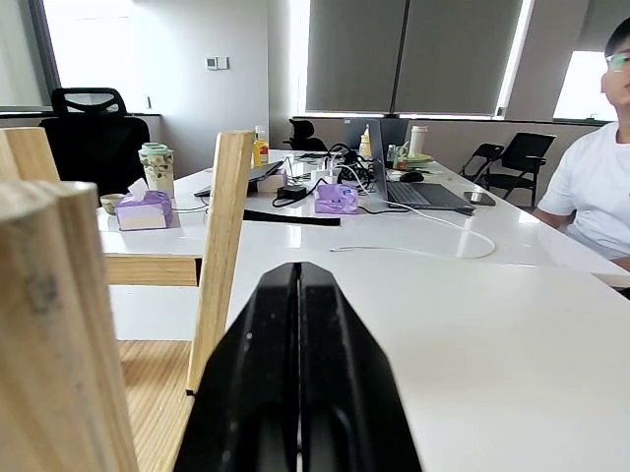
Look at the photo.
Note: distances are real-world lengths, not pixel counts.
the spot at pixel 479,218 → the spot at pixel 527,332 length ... 49.5 centimetres
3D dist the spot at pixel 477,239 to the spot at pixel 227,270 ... 61.7 centimetres
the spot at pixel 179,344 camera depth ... 30.6 centimetres
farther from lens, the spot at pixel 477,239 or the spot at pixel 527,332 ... The spot at pixel 477,239
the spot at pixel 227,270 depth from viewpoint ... 22.0 centimetres
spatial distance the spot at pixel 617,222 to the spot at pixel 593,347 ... 71.9 centimetres
